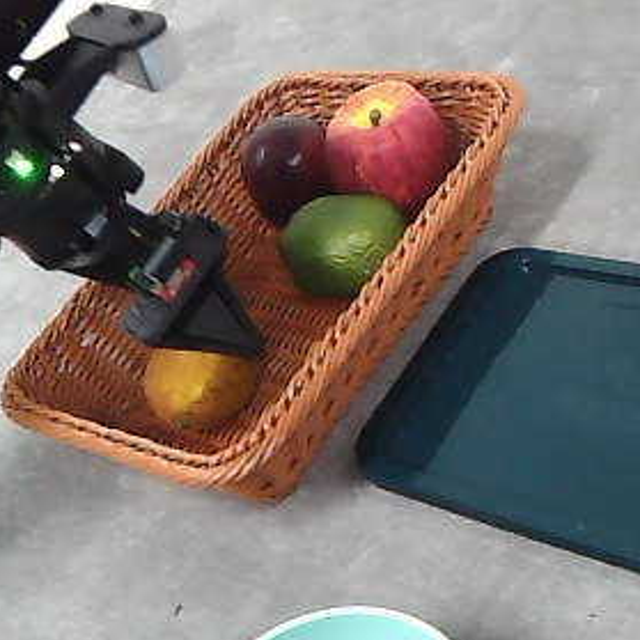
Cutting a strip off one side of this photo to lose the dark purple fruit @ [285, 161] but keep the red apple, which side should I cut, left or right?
Left.
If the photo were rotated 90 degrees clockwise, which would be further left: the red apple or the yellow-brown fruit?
The yellow-brown fruit.
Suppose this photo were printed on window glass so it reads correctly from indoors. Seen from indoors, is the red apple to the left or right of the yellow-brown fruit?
Right.
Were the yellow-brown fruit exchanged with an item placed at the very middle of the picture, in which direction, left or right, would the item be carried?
Left.
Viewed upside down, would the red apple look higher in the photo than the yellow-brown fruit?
No.
